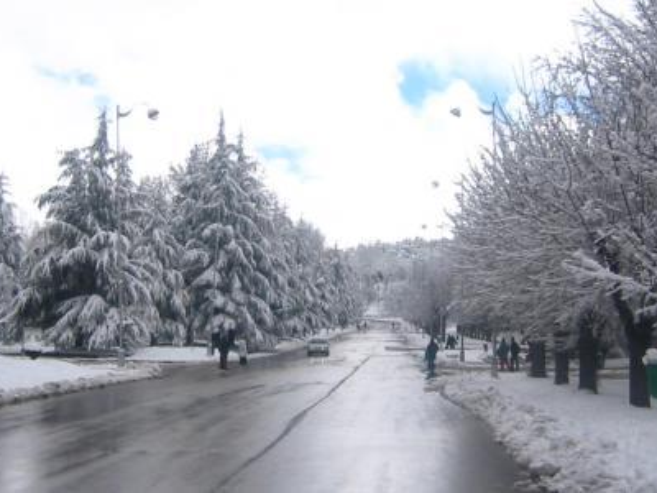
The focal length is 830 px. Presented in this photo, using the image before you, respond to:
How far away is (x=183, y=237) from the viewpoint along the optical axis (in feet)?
186

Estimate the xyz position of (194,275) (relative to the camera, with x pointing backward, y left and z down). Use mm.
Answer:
(-53015, 8562, 1837)

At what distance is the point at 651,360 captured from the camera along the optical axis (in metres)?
17.2

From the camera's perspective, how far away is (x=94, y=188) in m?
43.9

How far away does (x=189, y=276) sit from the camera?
53096 mm

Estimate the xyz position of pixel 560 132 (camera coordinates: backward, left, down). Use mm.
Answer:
(-17106, -4704, -2314)

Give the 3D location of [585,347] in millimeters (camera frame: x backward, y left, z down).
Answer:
(-21431, -6511, 2562)

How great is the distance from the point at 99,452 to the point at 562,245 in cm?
985

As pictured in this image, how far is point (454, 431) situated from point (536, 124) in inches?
277

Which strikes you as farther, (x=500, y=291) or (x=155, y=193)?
(x=155, y=193)

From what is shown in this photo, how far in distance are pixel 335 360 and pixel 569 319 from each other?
27558 millimetres

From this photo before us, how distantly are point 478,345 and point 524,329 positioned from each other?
49.7 meters

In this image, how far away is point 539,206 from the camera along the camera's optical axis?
56.8ft

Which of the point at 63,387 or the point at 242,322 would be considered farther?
the point at 242,322

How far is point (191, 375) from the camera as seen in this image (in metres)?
32.8

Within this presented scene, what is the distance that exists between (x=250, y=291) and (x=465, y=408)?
3315 centimetres

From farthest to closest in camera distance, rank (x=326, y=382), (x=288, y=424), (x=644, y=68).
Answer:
(x=326, y=382) → (x=288, y=424) → (x=644, y=68)

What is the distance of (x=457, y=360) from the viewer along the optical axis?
160 ft

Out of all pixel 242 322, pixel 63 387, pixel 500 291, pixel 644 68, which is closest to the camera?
pixel 644 68

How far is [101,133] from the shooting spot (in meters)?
44.5

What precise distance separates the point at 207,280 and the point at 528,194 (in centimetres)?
3525

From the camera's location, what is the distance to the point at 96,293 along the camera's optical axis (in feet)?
141

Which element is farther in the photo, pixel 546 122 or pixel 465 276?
pixel 465 276
